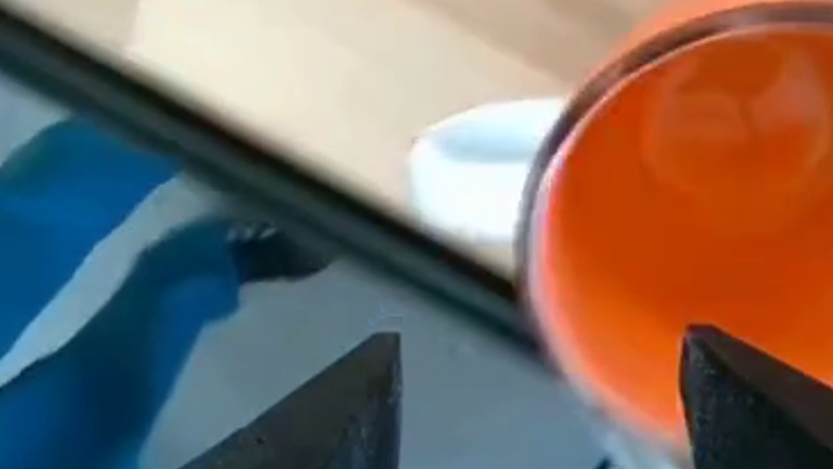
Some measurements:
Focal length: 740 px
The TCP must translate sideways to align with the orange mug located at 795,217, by 8 centimetres right.
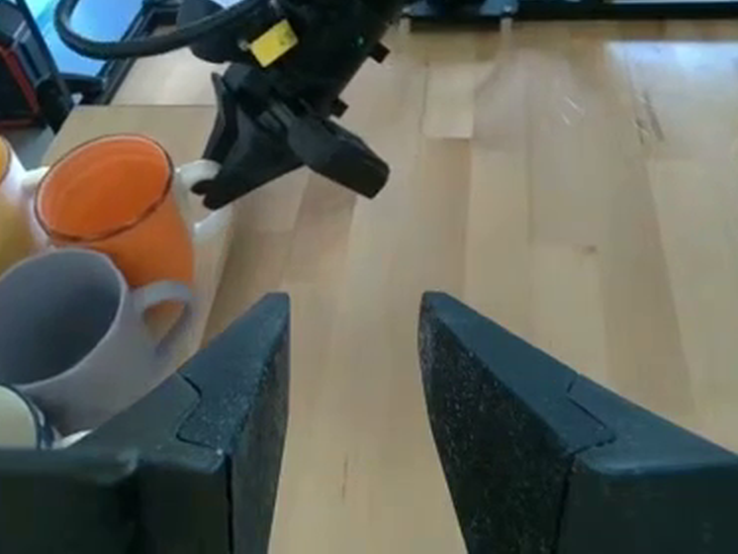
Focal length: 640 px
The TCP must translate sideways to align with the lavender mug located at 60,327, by 15 centimetres left.
